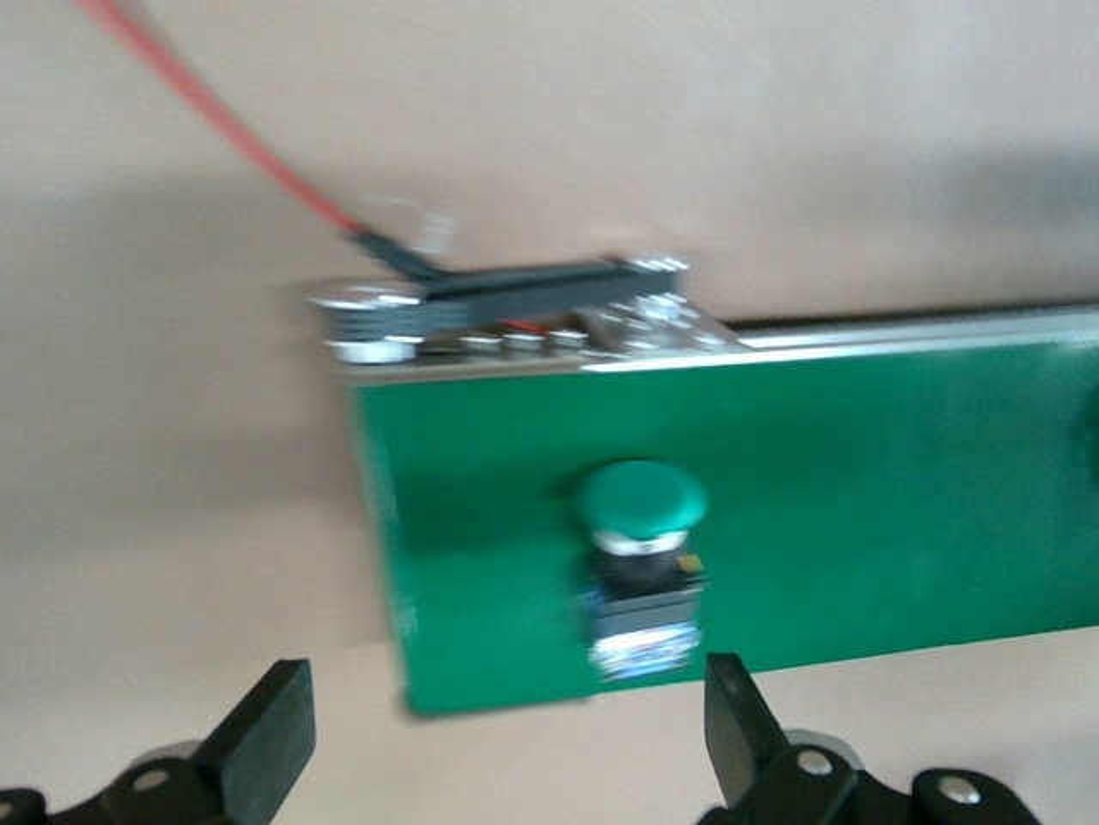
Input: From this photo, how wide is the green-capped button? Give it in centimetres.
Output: 2.8 cm.
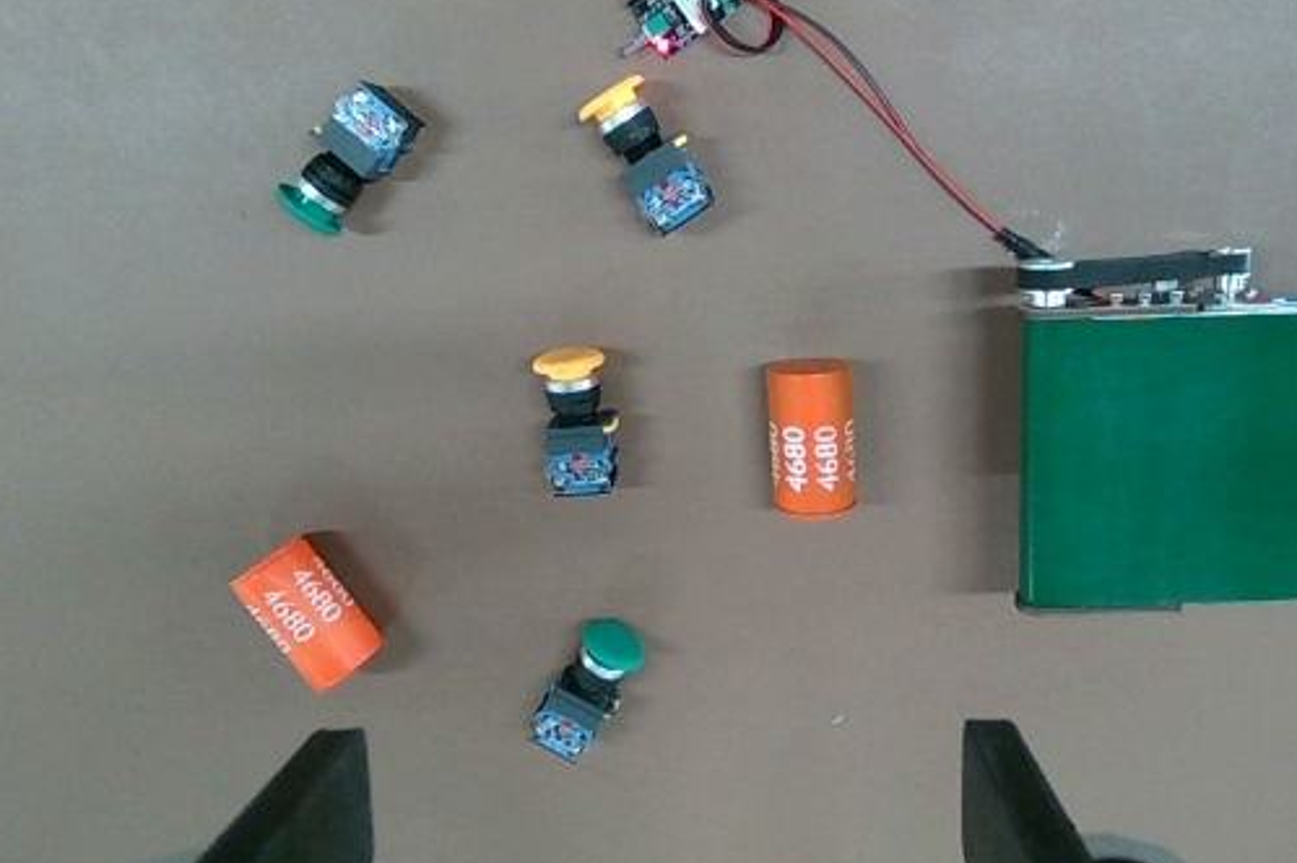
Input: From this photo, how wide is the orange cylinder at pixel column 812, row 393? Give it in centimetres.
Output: 4.4 cm.
